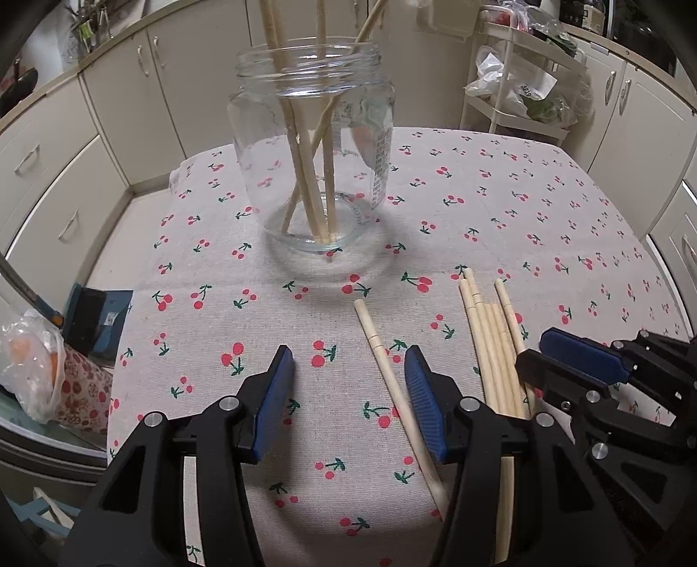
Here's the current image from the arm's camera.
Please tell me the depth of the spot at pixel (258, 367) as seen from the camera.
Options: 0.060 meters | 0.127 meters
0.127 meters
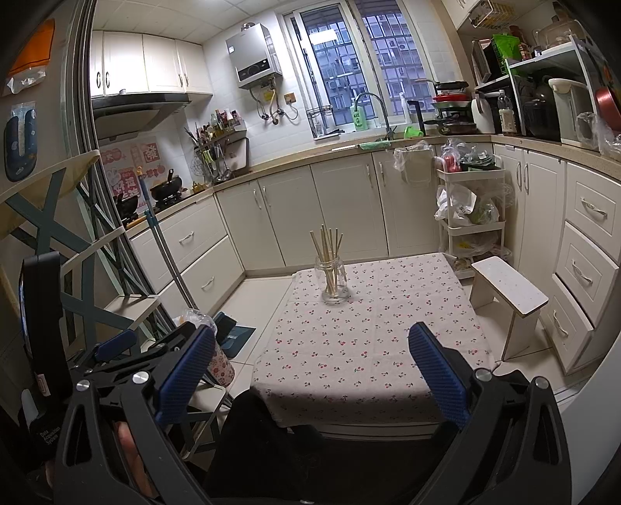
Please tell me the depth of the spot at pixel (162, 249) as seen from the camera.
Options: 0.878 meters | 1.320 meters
0.878 meters
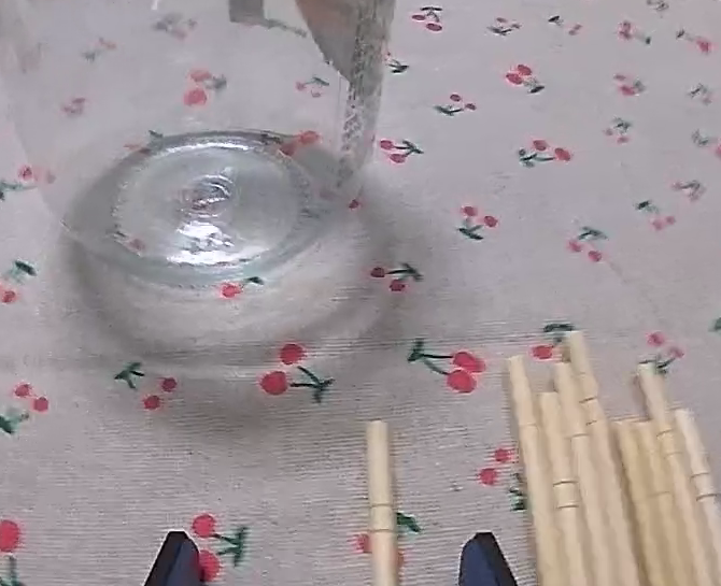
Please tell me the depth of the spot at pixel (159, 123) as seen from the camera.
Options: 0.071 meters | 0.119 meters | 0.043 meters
0.119 meters
